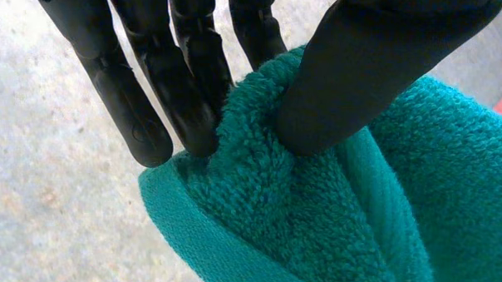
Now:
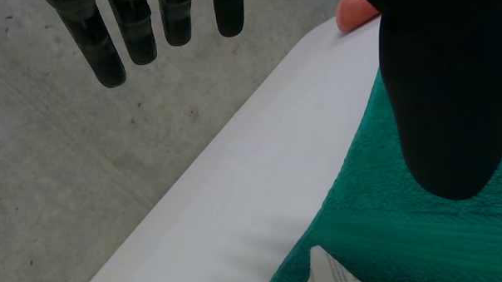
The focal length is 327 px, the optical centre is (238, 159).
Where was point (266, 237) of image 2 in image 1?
out of view
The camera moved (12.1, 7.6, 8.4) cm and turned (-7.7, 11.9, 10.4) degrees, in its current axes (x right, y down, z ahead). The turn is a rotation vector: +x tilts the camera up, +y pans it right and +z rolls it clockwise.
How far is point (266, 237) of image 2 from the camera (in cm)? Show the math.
Match in image 1: out of view, so can't triangulate
Depth by eye ≈ 31.0 cm
